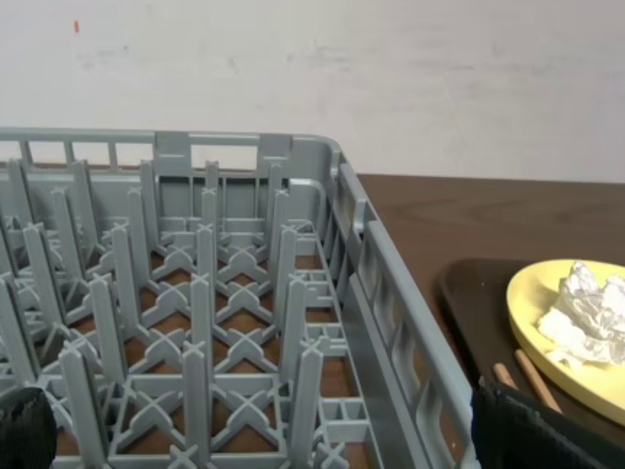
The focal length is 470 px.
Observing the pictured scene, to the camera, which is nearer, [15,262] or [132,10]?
[15,262]

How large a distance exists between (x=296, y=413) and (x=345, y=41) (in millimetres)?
449

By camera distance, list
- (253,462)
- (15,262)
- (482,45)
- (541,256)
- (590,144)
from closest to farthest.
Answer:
(253,462)
(15,262)
(541,256)
(482,45)
(590,144)

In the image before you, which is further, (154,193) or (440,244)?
(440,244)

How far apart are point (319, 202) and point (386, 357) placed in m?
0.21

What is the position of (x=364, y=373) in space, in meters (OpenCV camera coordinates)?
(0.031, 0.085, 0.290)

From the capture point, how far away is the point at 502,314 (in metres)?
0.40

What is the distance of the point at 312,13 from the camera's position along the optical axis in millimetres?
532

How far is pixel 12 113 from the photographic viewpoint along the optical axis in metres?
0.54

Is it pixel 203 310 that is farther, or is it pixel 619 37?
pixel 619 37

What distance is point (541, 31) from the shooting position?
574mm

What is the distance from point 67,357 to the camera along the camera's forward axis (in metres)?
0.19

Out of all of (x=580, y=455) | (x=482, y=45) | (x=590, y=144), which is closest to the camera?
(x=580, y=455)

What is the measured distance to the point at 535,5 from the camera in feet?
1.83

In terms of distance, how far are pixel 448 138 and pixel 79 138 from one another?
442 millimetres

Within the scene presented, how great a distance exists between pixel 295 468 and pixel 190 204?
26.6 cm

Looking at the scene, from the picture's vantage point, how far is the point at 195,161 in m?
0.46

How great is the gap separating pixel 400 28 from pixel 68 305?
45.7 centimetres

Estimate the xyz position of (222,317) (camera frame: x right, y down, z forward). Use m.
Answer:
(-0.067, 0.061, 0.343)

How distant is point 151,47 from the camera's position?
0.53 meters

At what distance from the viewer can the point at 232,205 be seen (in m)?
0.46

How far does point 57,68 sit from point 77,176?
231mm

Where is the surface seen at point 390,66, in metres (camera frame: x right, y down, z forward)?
(0.090, -0.198, 0.571)
